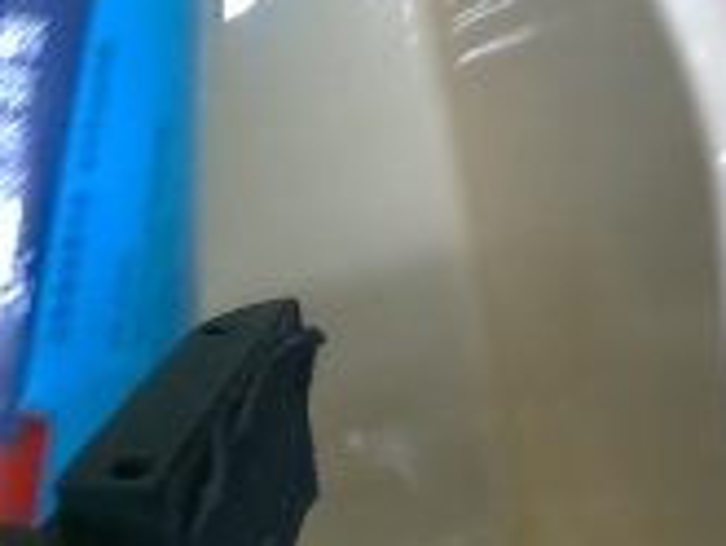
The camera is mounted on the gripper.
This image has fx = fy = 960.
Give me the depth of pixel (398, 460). about 29.0 cm
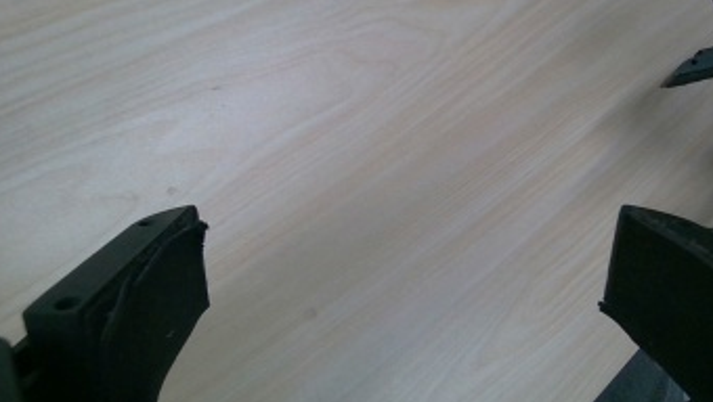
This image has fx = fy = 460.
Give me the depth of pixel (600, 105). about 29.8 cm
